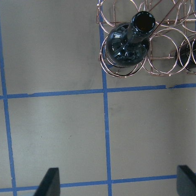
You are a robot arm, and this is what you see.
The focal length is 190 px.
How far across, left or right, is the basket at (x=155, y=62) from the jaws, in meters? Right by 0.120 meters
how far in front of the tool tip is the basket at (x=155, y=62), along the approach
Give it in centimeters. 33.0 centimeters
